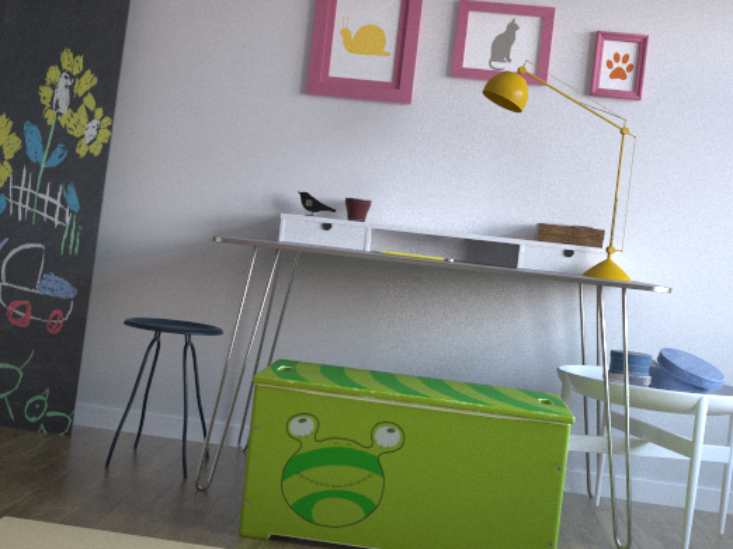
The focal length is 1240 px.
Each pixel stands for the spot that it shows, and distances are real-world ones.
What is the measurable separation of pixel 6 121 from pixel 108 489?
1528 millimetres

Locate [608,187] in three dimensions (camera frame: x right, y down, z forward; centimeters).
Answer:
(83, -30, 435)

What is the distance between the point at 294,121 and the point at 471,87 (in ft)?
2.08

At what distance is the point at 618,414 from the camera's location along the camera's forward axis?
13.4 ft

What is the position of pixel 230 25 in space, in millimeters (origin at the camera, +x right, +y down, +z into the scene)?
(-486, -892, 4424)

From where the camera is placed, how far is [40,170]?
171 inches

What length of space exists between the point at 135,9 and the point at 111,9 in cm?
11

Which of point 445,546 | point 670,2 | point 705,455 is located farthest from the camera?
point 670,2

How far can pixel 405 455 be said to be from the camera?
3.16 m

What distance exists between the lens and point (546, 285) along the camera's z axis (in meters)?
4.37

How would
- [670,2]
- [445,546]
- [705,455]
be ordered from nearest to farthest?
[445,546]
[705,455]
[670,2]

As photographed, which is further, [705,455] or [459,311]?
[459,311]

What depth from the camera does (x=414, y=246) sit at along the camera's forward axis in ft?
14.4

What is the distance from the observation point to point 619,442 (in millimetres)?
3886

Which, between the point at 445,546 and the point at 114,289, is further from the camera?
the point at 114,289

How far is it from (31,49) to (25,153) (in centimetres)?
38

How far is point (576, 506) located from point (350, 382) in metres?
1.24

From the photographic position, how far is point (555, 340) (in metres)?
4.38

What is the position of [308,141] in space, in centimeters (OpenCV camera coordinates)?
(-21, -48, 442)

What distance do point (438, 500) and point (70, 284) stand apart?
1757mm

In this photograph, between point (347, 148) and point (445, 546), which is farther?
point (347, 148)

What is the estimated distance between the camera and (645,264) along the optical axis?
4.35 metres

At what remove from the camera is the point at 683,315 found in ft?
14.3
